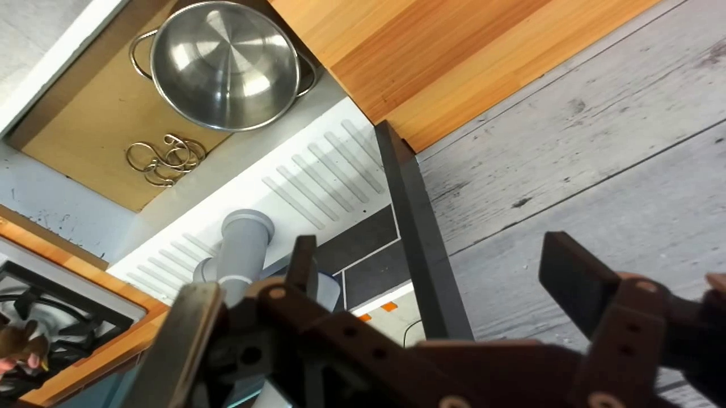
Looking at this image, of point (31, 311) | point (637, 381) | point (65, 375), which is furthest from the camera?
point (65, 375)

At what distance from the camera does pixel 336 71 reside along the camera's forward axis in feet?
1.037

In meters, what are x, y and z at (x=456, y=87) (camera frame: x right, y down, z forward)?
(0.076, -0.093, 0.332)

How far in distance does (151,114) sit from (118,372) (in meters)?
0.311

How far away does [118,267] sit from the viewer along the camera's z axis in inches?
17.28

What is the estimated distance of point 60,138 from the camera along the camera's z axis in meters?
0.428

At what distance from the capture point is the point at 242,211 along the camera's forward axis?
15.67 inches

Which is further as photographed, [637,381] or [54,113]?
[54,113]

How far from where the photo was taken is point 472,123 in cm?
35.4

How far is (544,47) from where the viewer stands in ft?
1.037

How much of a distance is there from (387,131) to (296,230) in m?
0.148

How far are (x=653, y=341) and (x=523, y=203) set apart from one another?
0.222 m

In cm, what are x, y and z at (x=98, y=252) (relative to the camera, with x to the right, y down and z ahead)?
(-28.1, 5.2, 44.4)

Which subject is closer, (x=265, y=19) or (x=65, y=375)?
(x=265, y=19)

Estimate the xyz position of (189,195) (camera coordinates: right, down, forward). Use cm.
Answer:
(-17.5, -0.8, 42.3)

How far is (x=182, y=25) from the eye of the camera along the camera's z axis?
0.330 metres

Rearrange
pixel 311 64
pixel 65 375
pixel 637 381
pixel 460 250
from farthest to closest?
pixel 65 375 > pixel 311 64 > pixel 460 250 > pixel 637 381

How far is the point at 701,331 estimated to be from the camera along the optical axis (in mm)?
102

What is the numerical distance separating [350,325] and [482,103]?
0.962 ft

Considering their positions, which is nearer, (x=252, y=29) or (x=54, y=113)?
(x=252, y=29)

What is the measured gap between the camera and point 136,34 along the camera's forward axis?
37.0 centimetres

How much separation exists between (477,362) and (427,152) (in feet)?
0.973

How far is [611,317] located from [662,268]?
17.9 centimetres
